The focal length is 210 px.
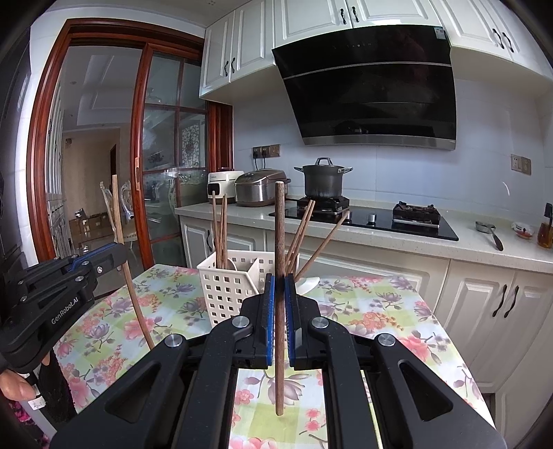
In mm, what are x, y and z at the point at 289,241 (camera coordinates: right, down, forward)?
(48, 53, 863)

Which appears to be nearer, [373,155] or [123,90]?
[373,155]

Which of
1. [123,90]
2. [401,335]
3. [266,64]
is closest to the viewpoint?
[401,335]

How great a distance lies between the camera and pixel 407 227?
70.5cm

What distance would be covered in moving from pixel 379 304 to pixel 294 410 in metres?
0.31

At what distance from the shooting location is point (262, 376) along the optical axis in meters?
0.26

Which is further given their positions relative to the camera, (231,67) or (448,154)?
(231,67)

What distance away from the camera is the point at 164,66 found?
1133 mm

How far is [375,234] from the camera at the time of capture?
0.64m

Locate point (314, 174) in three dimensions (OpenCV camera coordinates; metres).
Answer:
(0.172, -0.252, 0.968)

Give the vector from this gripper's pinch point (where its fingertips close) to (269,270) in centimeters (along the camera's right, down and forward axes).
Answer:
(-1.5, 3.7, 24.0)

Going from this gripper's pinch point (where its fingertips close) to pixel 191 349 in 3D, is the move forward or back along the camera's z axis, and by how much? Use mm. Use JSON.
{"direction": "back", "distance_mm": 62}

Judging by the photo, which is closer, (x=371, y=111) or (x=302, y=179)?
(x=371, y=111)

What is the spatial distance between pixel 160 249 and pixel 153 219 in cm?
23.7

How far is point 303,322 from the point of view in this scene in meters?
0.08

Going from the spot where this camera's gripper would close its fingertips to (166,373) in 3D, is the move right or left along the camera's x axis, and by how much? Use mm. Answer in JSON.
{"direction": "left", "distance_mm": 35}

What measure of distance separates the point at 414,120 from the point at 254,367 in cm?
115.6

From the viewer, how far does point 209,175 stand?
1.40 metres

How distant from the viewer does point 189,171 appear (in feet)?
5.19

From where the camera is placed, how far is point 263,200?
1227 mm

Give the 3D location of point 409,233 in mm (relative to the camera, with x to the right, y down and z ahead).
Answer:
(449, 17, 631)

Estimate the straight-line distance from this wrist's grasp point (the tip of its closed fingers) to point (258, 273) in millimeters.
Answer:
244

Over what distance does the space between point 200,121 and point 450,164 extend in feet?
6.02

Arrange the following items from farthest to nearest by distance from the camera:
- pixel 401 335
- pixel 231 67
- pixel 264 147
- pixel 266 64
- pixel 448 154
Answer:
pixel 264 147 → pixel 231 67 → pixel 266 64 → pixel 448 154 → pixel 401 335

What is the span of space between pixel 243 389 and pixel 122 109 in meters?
5.28

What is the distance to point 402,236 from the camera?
0.60m

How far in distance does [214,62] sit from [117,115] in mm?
3846
